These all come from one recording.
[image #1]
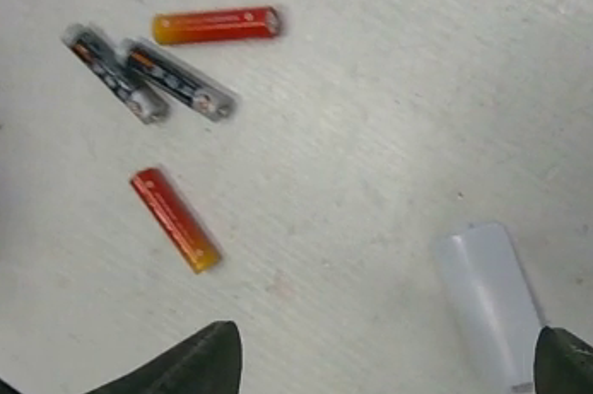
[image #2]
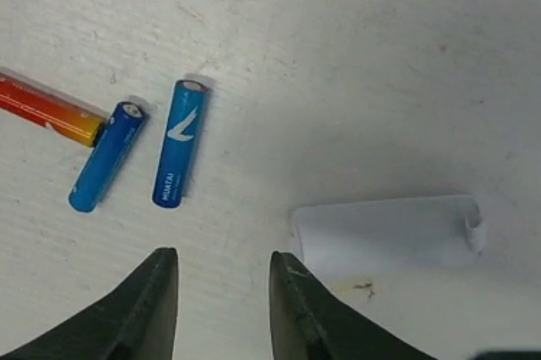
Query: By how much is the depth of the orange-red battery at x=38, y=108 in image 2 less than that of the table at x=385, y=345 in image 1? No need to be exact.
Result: 6 centimetres
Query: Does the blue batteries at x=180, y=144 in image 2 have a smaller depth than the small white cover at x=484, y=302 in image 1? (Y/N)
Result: Y
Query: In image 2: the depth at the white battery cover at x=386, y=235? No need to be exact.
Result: 19 centimetres
